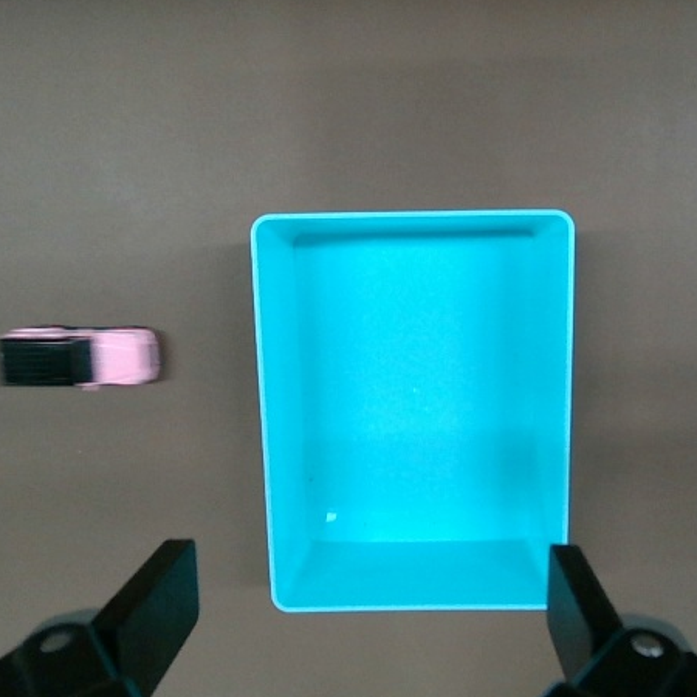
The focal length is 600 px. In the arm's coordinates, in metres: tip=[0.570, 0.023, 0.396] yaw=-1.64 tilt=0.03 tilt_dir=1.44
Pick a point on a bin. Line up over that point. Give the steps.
Bin: pixel (414, 220)
Going straight down, the gripper lands at: (412, 356)
Offset right in the picture ≈ 0.005 m
Offset up in the picture ≈ 0.115 m
Picture right, in the arm's axes = (cos(yaw), sin(yaw)) = (cos(-1.64), sin(-1.64)) = (-0.069, -0.998)
Picture up, in the arm's axes = (-sin(yaw), cos(yaw)) = (0.998, -0.069)
Move = offset right · picture right + offset up · picture up = 0.005 · (-0.069, -0.998) + 0.115 · (0.998, -0.069) = (0.114, -0.013) m
New position = tip + move = (0.570, 0.023) + (0.114, -0.013) = (0.684, 0.010) m
Distance to move = √(0.114² + (-0.013)²) = 0.115 m
Lined up to begin with (within 0.02 m)? 0.115 ≥ 0.02, so no
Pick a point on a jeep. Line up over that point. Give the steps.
Jeep: pixel (81, 358)
Going straight down, the gripper lands at: (412, 356)
Offset right in the picture ≈ -0.280 m
Offset up in the picture ≈ 0.007 m
Picture right, in the arm's axes = (cos(yaw), sin(yaw)) = (cos(-1.64), sin(-1.64)) = (-0.069, -0.998)
Picture up, in the arm's axes = (-sin(yaw), cos(yaw)) = (0.998, -0.069)
Move = offset right · picture right + offset up · picture up = -0.280 · (-0.069, -0.998) + 0.007 · (0.998, -0.069) = (0.026, 0.279) m
New position = tip + move = (0.570, 0.023) + (0.026, 0.279) = (0.596, 0.302) m
Distance to move = √(0.026² + 0.279²) = 0.280 m
Lined up to begin with (within 0.02 m)? 0.280 ≥ 0.02, so no
